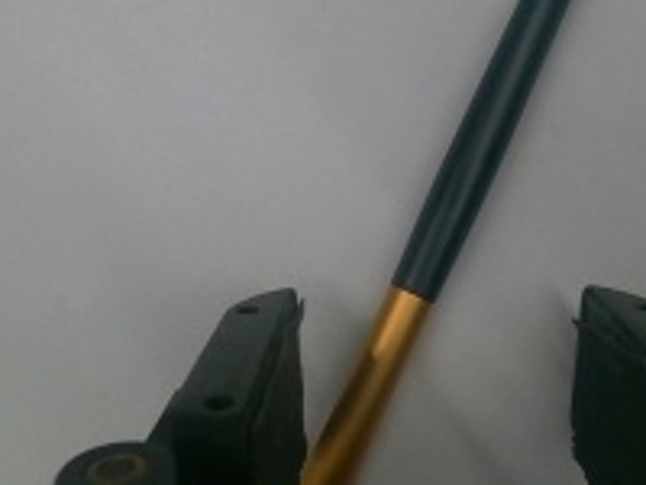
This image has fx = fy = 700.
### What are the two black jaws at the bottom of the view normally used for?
Gripping and picking up objects

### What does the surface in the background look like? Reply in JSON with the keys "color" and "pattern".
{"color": "light grey", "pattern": "plain"}

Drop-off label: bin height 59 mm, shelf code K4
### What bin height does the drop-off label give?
59 mm

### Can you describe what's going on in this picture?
A slim stick-like object with a dark section and a shiny gold section lies diagonally on a plain, pale grey surface. Two dark gripper fingers reach in from the bottom of the view, one on either side of its gold part.

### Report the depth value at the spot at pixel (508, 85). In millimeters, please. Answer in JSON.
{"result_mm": 107}

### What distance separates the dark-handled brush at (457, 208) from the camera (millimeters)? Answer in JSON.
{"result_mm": 106}

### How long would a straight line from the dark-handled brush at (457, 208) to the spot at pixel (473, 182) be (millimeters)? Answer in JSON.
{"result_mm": 5}

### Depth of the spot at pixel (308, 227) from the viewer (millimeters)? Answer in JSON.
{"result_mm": 112}

